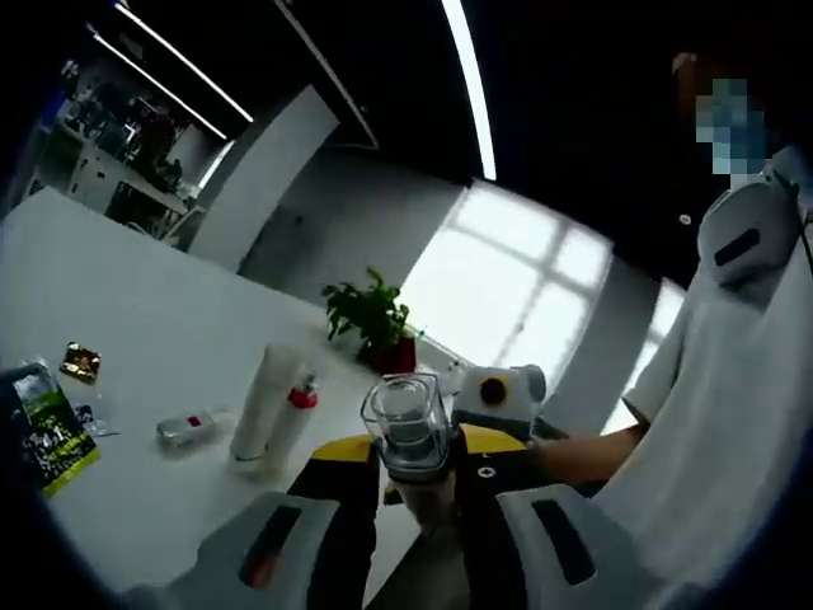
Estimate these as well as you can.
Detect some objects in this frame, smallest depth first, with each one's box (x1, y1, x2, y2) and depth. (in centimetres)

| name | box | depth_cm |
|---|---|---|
| white bottle | [230, 344, 305, 473] | 23.4 |
| white bottle with red cap | [263, 372, 319, 471] | 26.9 |
| green potted plant | [321, 268, 415, 374] | 109.2 |

